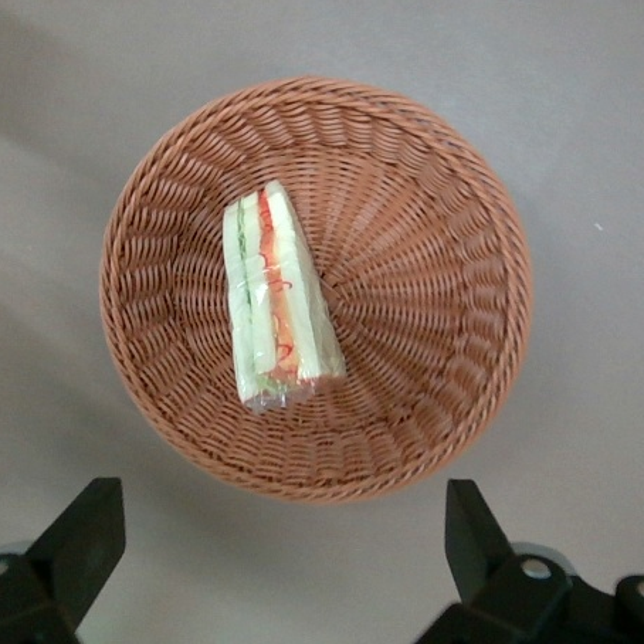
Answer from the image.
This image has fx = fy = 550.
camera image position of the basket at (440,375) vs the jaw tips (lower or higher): Higher.
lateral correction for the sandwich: Left.
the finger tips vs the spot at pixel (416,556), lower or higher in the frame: Higher.
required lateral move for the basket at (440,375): Right.
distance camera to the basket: 41.9 centimetres.
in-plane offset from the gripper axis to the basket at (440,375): 9.7 centimetres to the right, then 3.9 centimetres down.
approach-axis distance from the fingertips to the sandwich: 17.4 centimetres.
